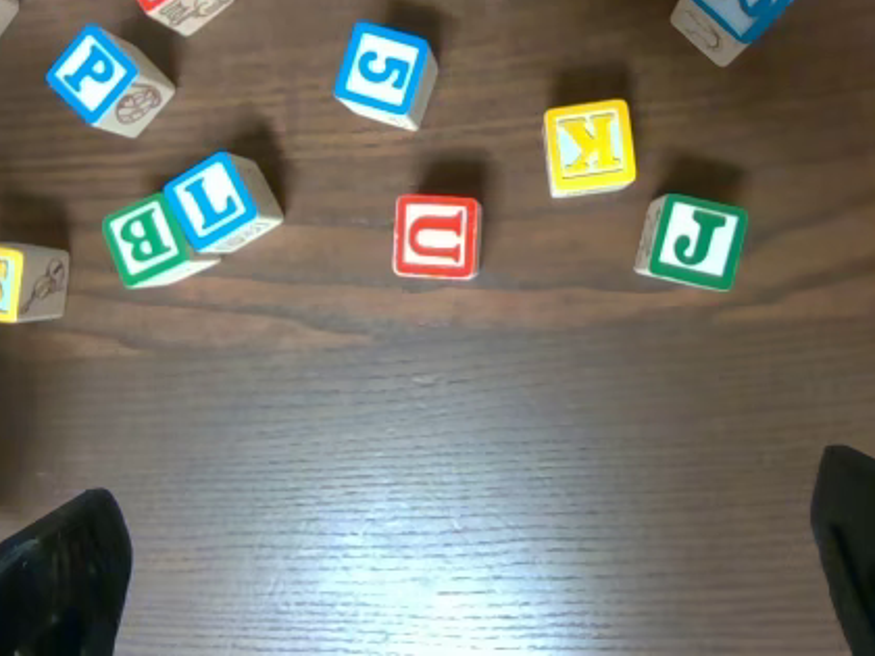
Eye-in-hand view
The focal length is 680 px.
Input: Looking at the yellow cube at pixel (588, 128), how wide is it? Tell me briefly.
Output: I'd say 0.031 meters.
